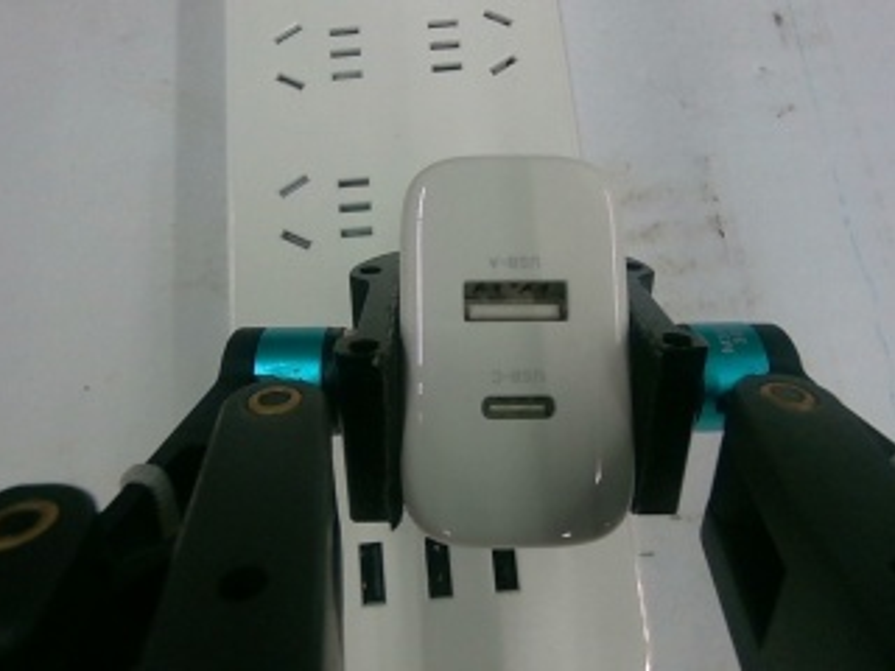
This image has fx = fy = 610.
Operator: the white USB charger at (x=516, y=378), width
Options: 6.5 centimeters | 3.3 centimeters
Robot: 3.3 centimeters
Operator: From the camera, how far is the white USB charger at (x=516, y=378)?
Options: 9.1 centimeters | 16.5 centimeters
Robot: 9.1 centimeters
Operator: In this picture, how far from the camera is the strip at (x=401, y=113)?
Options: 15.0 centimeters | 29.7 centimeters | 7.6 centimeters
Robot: 15.0 centimeters
